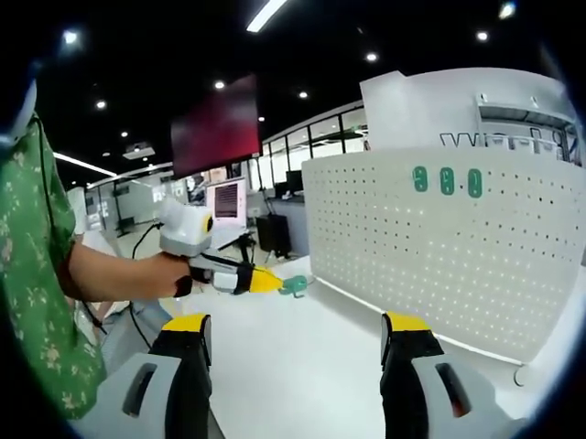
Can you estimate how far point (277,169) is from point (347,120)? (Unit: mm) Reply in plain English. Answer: roughly 2776 mm
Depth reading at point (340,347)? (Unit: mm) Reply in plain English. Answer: It's roughly 331 mm from the lens.
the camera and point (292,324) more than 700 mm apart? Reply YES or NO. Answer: NO.
